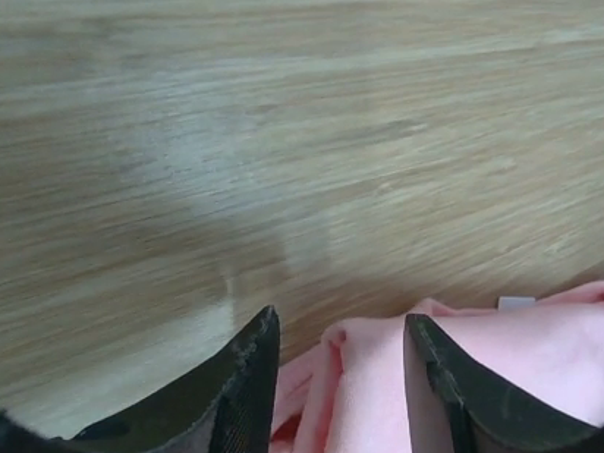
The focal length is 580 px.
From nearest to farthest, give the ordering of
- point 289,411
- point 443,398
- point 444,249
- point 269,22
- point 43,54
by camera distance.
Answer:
point 443,398, point 43,54, point 269,22, point 289,411, point 444,249

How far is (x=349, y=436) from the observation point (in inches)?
6.41

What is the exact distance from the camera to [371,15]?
16.4 centimetres

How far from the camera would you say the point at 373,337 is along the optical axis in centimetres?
16.9

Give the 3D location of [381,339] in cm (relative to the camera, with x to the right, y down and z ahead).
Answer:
(2.4, 3.4, 17.0)

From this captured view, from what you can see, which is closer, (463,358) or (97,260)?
(463,358)

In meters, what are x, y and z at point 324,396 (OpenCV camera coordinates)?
(0.007, 0.050, 0.168)

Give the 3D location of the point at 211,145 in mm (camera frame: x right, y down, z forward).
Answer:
(-22, -20, 147)

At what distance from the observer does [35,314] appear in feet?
0.441

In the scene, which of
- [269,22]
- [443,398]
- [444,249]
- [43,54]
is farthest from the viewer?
[444,249]

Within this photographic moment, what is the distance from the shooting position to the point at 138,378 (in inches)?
6.00

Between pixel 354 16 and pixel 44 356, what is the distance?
0.386 feet

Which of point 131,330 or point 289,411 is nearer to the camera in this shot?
point 131,330

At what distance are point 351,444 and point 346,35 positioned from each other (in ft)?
0.381

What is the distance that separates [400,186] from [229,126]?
64 millimetres

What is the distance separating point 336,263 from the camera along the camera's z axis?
0.180 metres

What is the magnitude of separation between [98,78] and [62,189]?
0.025 m

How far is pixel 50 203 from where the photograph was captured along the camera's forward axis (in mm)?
130

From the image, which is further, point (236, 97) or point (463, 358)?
point (236, 97)

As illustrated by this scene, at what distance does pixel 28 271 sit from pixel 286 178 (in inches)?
2.67

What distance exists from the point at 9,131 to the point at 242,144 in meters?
0.053

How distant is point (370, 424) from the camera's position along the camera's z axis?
167 millimetres

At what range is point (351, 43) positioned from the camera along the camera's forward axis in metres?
0.163
